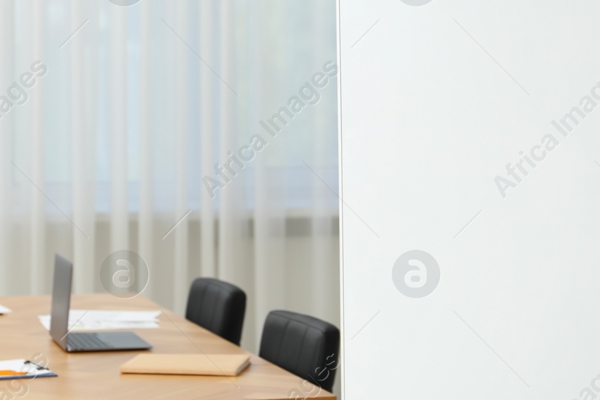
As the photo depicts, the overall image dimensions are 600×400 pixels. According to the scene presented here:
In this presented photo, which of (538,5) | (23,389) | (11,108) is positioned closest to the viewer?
(538,5)

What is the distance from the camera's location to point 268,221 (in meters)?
5.12

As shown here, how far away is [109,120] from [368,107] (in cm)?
284

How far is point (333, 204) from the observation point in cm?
519

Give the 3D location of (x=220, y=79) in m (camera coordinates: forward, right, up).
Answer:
(5.03, -0.36, 0.55)

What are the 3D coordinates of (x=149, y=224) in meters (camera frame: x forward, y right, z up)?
(4.98, -0.67, -0.11)

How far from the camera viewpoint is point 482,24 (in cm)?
213

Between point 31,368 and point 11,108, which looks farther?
point 11,108

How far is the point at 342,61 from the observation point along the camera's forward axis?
2283mm

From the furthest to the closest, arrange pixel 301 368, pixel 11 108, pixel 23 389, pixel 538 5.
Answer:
pixel 11 108 → pixel 301 368 → pixel 23 389 → pixel 538 5

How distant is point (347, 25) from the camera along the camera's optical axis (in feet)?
7.44

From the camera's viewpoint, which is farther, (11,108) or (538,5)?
(11,108)

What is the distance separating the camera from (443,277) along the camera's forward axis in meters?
2.21

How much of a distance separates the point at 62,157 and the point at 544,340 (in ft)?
10.5

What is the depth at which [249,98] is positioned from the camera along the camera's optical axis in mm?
5089

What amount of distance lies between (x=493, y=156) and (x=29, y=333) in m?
1.70

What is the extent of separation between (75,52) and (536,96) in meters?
3.13

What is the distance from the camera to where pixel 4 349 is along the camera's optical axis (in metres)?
3.04

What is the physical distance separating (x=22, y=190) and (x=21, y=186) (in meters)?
0.02

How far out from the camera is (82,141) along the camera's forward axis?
4853 millimetres

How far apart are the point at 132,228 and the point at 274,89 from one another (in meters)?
0.91

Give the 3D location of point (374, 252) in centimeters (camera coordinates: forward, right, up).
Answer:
(227, 15, -11)
